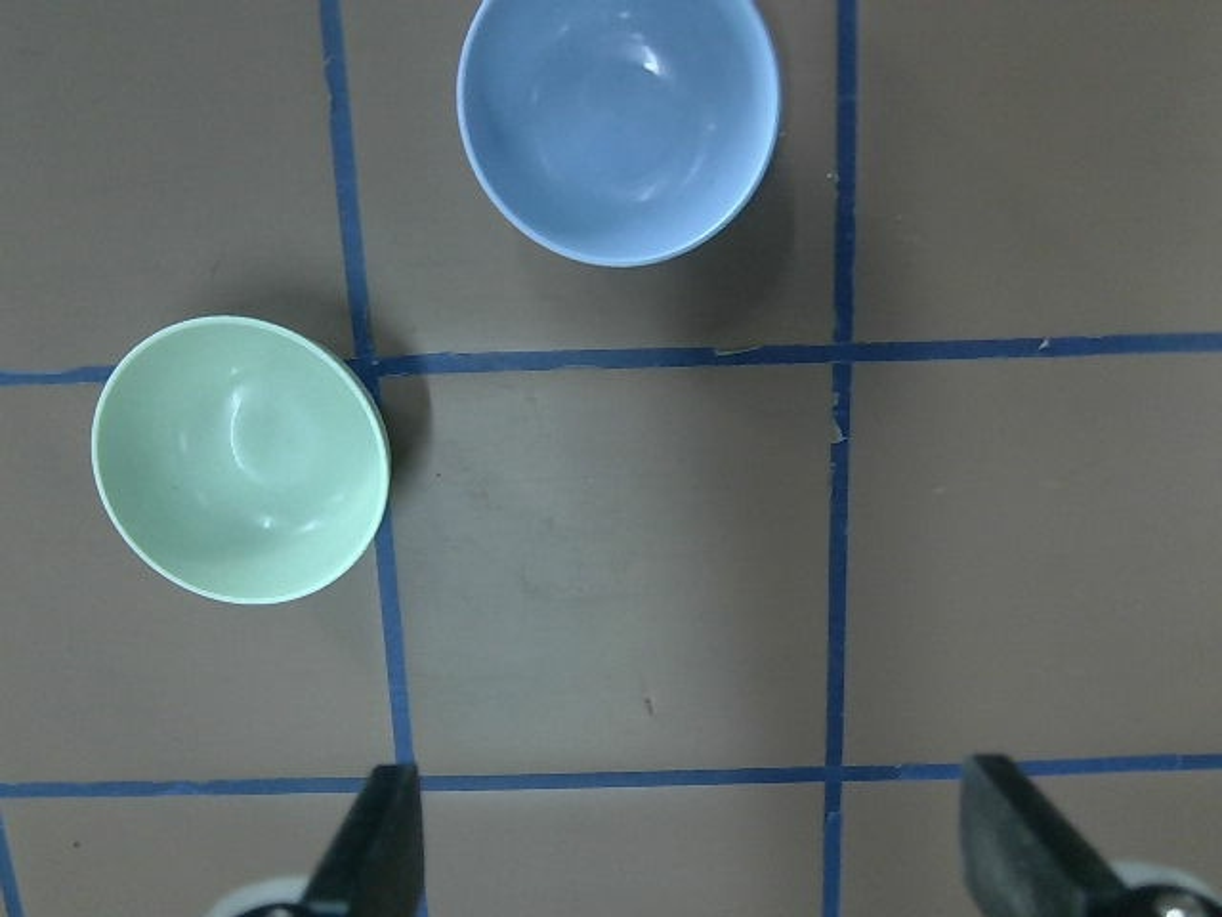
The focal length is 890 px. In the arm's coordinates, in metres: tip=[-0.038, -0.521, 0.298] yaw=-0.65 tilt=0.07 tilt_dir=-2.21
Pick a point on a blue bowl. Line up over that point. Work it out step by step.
Blue bowl: pixel (617, 119)
Spot straight below the gripper: (643, 466)
Offset right in the picture: about -0.010 m
Offset up in the picture: about 0.168 m
Picture right, in the arm's axes = (cos(yaw), sin(yaw)) = (cos(-0.65), sin(-0.65)) = (0.796, -0.605)
Picture up, in the arm's axes = (-sin(yaw), cos(yaw)) = (0.605, 0.796)
Move = offset right * picture right + offset up * picture up = -0.010 * (0.796, -0.605) + 0.168 * (0.605, 0.796) = (0.094, 0.140) m
Target = tip + move = (-0.038, -0.521) + (0.094, 0.140) = (0.056, -0.381) m
Length of the move = sqrt(0.094^2 + 0.140^2) = 0.169 m
Lined up before the move (within 0.02 m)? 0.169 >= 0.02, so no
